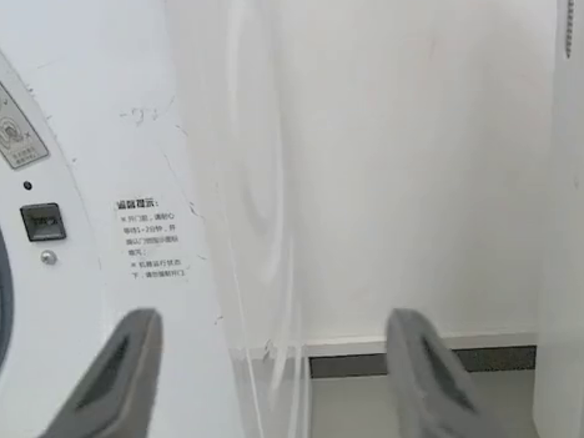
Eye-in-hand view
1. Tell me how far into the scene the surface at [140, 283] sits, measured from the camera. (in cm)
roughly 33.9 cm
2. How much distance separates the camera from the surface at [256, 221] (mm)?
roughly 502 mm
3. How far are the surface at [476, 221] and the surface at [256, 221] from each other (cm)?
roughly 46.3 cm
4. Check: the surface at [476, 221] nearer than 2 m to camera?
yes
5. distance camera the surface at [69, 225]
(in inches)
roughly 13.9 in
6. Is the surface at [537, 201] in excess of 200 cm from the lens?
no
